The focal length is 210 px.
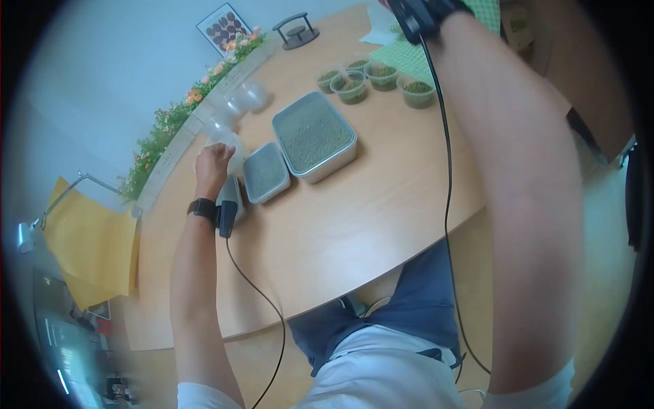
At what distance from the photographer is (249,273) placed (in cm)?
41.0

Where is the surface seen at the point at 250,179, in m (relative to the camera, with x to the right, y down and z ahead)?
(-0.168, -0.044, 0.476)

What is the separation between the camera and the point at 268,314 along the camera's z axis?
36.7 centimetres

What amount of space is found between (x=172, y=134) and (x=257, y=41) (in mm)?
554

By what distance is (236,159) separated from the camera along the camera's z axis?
477 mm

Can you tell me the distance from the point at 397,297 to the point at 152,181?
103.4 centimetres

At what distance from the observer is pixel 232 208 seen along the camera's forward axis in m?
0.37

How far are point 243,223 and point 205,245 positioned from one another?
154mm

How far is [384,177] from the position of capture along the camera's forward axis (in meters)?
0.40

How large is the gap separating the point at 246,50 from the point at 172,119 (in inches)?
16.83

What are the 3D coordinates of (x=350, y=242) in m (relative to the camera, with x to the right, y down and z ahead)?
(0.051, 0.078, 0.363)

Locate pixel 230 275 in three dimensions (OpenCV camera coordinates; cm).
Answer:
(-20.3, 17.2, 41.2)

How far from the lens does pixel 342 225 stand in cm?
38.2

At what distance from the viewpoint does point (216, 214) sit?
1.167 ft

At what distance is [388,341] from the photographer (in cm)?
35.3

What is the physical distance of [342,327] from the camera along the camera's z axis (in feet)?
1.59
